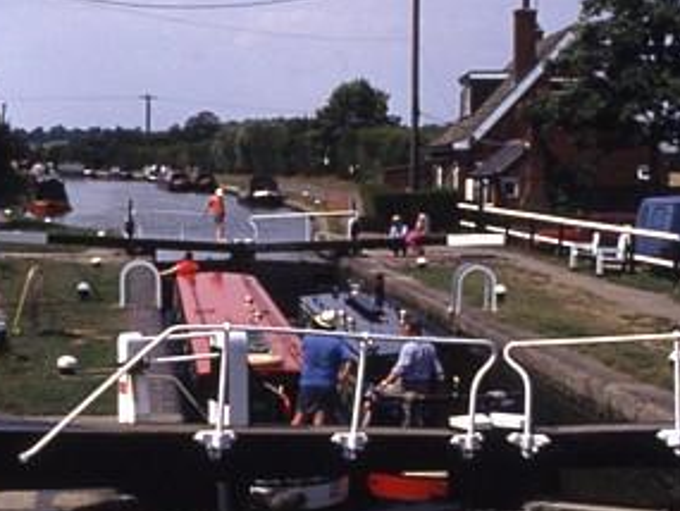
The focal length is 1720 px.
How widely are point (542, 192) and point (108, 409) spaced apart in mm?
38207

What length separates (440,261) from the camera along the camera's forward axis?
39.1 m

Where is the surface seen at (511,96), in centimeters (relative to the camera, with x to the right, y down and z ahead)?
(557, -515, 5692)

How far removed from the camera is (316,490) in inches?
534

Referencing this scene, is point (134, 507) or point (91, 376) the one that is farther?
point (91, 376)

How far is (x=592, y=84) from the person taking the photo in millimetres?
47511

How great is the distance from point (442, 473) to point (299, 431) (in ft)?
9.50

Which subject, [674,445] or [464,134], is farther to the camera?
[464,134]

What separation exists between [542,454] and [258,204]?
59675mm

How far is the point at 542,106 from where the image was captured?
48.3 metres

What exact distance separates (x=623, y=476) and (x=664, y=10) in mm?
32290

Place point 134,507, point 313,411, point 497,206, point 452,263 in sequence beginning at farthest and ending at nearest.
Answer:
point 497,206 → point 452,263 → point 313,411 → point 134,507

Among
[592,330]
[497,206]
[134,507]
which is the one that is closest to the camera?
[134,507]

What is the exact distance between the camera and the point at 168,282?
29.5 m

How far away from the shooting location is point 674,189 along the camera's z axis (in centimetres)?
5395

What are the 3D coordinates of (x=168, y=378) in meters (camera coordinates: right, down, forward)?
(-1.37, 0.98, 13.72)

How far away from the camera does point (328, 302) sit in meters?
24.7

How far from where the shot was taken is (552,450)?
41.1 feet

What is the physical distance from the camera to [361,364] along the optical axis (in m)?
11.3

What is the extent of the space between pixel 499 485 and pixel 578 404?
6.77 meters

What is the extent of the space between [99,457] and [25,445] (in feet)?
1.63

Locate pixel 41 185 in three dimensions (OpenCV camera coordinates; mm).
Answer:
(-10893, -2586, 62625)
